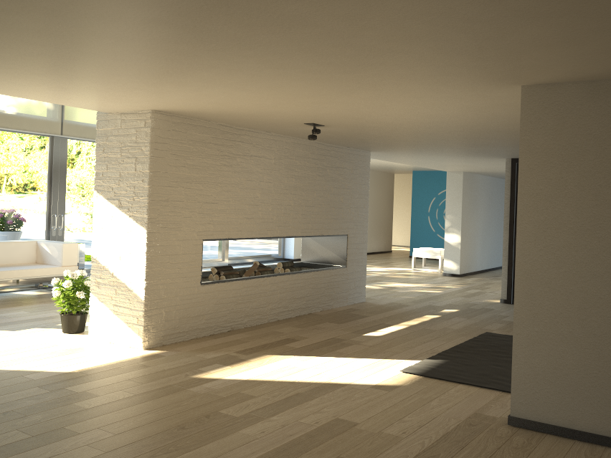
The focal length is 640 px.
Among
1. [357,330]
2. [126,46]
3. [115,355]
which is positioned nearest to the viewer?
[126,46]

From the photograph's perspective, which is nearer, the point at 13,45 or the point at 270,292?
the point at 13,45

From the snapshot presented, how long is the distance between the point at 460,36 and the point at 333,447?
6.81 ft

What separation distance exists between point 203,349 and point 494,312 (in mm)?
4009

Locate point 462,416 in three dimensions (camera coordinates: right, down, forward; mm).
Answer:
(933, 1111, 3803)

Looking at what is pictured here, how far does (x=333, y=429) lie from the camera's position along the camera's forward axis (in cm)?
352

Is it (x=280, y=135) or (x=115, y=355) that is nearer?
(x=115, y=355)

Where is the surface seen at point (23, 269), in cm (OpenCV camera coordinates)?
(-326, 46, 742)

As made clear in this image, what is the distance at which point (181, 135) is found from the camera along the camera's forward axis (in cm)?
543

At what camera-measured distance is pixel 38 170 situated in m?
8.84

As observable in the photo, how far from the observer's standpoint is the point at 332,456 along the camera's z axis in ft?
10.3

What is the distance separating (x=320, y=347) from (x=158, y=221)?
174 cm

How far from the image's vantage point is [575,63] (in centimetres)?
303

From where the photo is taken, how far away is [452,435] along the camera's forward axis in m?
3.49

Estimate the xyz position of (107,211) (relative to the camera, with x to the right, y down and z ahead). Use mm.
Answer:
(-1686, -154, 5454)

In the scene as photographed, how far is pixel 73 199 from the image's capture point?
933 cm

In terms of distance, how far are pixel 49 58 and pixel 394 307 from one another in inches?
217

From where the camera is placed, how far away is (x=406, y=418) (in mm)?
3746

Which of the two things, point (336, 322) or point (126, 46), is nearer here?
point (126, 46)

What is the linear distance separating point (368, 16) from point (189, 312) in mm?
3790

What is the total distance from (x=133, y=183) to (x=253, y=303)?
1816 mm

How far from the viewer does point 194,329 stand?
18.7ft

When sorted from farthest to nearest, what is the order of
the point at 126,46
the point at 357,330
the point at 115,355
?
the point at 357,330
the point at 115,355
the point at 126,46
